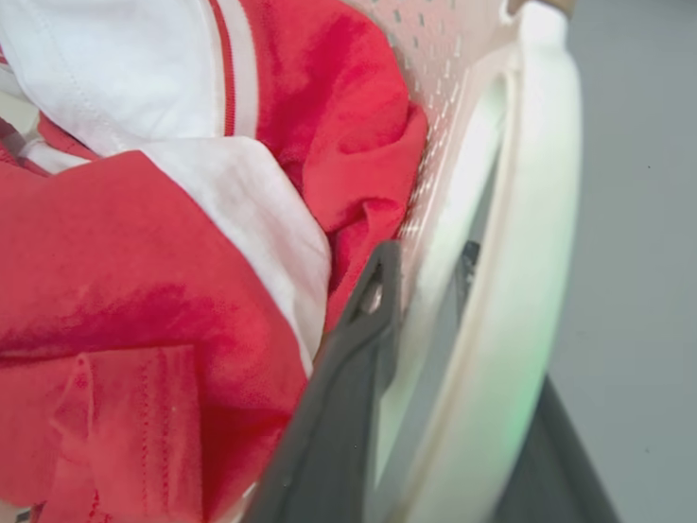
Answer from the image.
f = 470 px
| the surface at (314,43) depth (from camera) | 20.2 cm |
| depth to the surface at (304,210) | 19.4 cm |
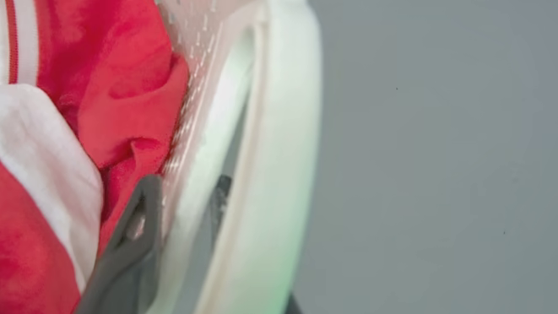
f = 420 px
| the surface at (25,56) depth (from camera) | 16.1 cm |
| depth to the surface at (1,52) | 15.2 cm |
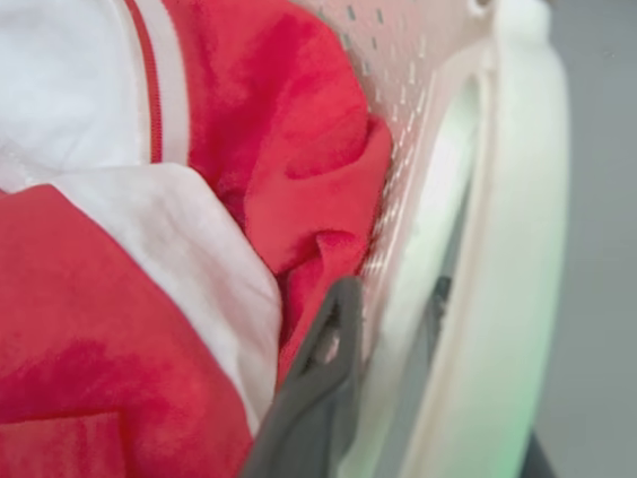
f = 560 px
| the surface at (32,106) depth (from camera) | 20.7 cm |
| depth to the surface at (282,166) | 20.1 cm |
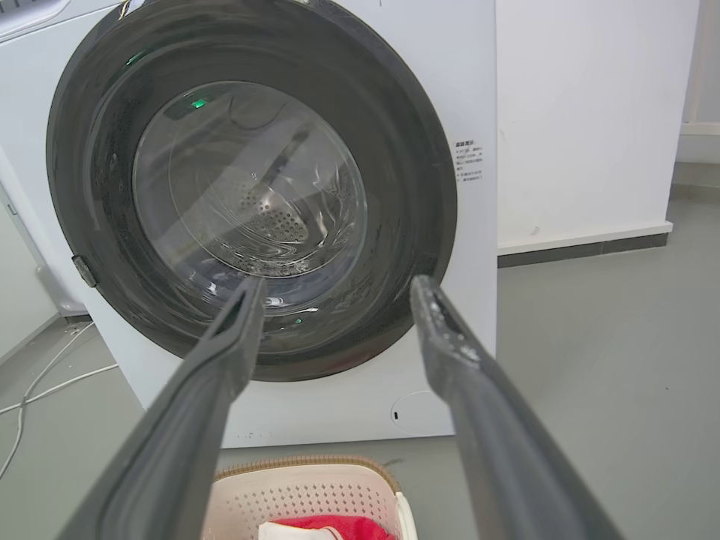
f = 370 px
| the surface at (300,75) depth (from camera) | 37.1 cm |
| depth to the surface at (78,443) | 82.6 cm |
